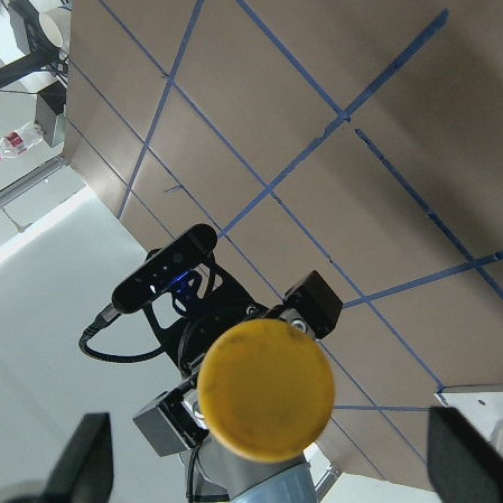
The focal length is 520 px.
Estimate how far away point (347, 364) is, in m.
1.043
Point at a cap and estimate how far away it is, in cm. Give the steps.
Location: (264, 385)
Edges: (205, 356), (325, 425)
Apparent size = sqrt((325 - 205)^2 + (425 - 356)^2) = 138 px
Real size: about 5.0 cm
Depth = focal length * real size / apparent size = 520 * 5.0 / 138 = 18.8 cm
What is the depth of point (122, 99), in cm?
101.0
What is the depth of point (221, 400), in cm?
18.8
